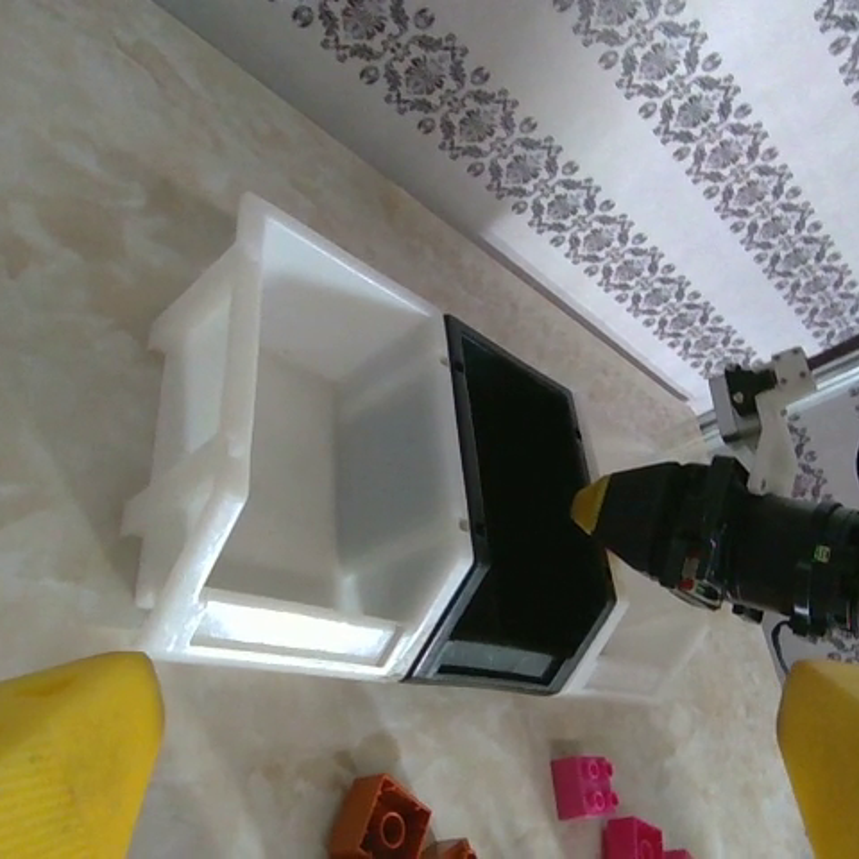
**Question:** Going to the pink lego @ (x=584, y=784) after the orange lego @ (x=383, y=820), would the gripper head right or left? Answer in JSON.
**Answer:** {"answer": "right"}

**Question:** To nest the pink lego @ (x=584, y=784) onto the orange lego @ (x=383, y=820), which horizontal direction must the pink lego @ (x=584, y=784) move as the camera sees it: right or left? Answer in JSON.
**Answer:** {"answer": "left"}

